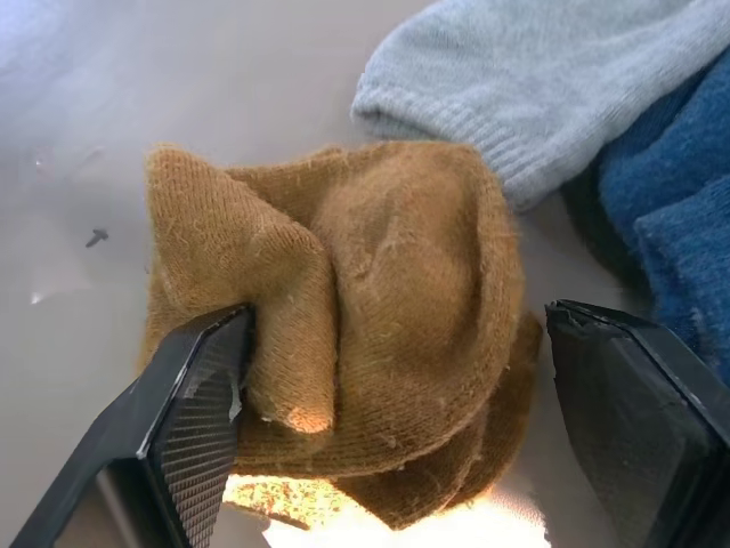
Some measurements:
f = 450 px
Q: The point at x=540, y=530 closer than 50 millimetres to the lens? (Y/N)
A: N.
Q: The mustard-yellow sock seen at x=376, y=309 closer than 200 millimetres to the lens? (Y/N)
A: Y.
Q: The point at x=281, y=379 closer than 200 millimetres to the lens? (Y/N)
A: Y.
Q: The point at x=544, y=56 closer than 60 millimetres to the lens? (Y/N)
A: N.
Q: The point at x=380, y=86 closer than 80 millimetres to the lens? (Y/N)
A: N.
Q: The point at x=572, y=425 closer than 40 millimetres to the lens? (Y/N)
A: N.
Q: Give me the range from the camera to the point at x=651, y=255.
A: The point at x=651, y=255 is at a depth of 88 millimetres.
